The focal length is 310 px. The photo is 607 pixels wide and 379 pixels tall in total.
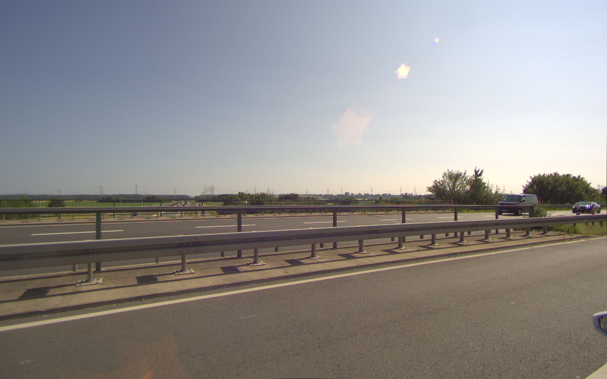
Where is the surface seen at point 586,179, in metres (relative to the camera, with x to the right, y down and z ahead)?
(51.43, -2.14, 56.94)

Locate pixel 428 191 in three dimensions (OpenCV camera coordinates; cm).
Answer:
(1645, -3, 4165)

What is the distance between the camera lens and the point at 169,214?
757 inches

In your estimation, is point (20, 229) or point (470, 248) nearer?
point (470, 248)

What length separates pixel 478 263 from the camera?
6.60 metres

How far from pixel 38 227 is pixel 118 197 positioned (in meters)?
5.32

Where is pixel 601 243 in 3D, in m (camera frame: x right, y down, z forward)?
(9.35, 1.56, 9.84)

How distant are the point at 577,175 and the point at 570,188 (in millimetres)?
11755

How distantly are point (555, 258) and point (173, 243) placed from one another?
8.38m

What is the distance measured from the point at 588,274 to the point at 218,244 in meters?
6.84

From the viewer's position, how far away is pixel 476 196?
41400 mm

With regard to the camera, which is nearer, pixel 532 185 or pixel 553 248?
pixel 553 248

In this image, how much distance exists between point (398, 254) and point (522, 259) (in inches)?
114

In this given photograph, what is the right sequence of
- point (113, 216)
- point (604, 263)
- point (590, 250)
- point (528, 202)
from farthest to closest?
point (113, 216), point (528, 202), point (590, 250), point (604, 263)

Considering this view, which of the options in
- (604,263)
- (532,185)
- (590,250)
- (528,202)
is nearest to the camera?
(604,263)

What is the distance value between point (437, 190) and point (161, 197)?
33.9 m

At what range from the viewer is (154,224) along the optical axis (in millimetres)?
14744

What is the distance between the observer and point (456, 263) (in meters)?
6.66

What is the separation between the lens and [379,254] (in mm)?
7113

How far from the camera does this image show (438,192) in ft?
131

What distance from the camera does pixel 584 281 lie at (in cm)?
546

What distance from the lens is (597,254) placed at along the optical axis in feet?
25.6

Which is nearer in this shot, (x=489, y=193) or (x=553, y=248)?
(x=553, y=248)
